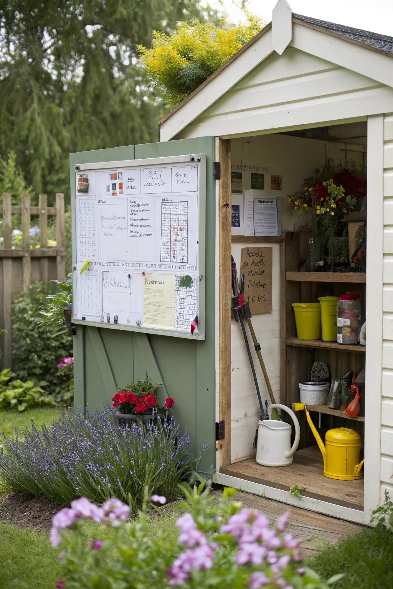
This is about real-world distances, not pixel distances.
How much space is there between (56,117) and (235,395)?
8.37 metres

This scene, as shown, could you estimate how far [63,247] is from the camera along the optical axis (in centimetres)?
800

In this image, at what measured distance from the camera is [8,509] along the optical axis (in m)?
4.41

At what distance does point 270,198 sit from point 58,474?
2.48 meters

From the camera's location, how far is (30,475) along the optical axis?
447 centimetres

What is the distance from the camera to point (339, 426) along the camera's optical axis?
5258 millimetres

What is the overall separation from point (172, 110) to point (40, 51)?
8.41m

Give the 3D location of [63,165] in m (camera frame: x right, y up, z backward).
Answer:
(-2.50, 2.42, -12.38)

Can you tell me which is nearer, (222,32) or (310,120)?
(310,120)

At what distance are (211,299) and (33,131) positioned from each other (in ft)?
26.8

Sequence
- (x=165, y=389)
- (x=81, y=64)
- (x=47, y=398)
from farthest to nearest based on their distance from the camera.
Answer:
(x=81, y=64), (x=47, y=398), (x=165, y=389)

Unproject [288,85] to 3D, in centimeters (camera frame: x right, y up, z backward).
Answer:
(56, 127, -403)

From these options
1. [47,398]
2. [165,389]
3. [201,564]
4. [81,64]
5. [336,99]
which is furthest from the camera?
[81,64]

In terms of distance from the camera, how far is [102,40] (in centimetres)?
1208

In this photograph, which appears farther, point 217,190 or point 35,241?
point 35,241

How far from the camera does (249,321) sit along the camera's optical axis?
15.6ft

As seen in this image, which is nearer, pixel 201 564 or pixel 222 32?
pixel 201 564

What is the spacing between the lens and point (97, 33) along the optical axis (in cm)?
1196

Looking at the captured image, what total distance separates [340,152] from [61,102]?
8.08 meters

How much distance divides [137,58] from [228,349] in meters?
9.44

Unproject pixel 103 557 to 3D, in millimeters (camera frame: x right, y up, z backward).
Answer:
(-293, -834, -2094)

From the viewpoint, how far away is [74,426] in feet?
15.7

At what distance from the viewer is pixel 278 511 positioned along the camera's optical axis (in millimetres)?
4062
